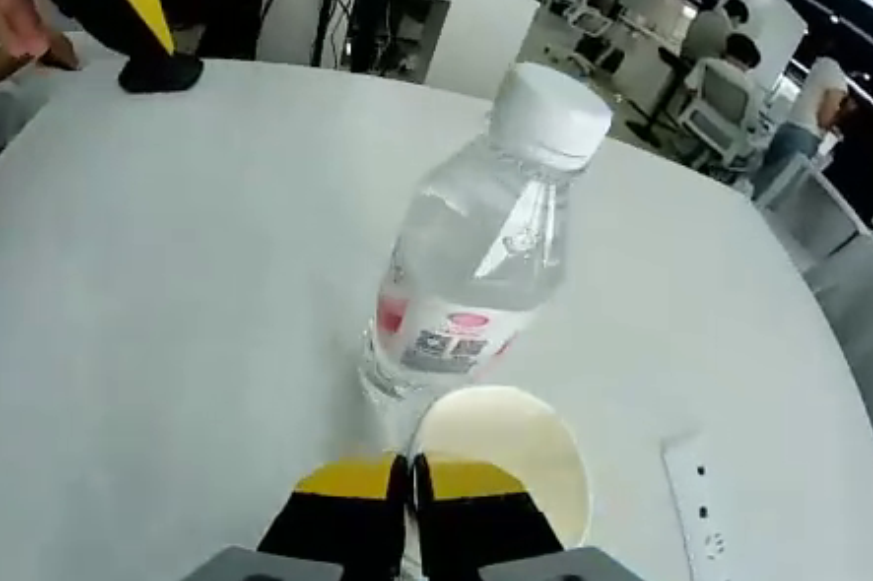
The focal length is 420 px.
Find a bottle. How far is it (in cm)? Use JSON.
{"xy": [481, 260], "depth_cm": 12.4}
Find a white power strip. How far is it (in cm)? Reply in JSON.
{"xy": [702, 546], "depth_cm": 18.9}
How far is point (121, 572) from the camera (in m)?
0.123
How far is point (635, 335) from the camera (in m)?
0.308
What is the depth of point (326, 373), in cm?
22.6
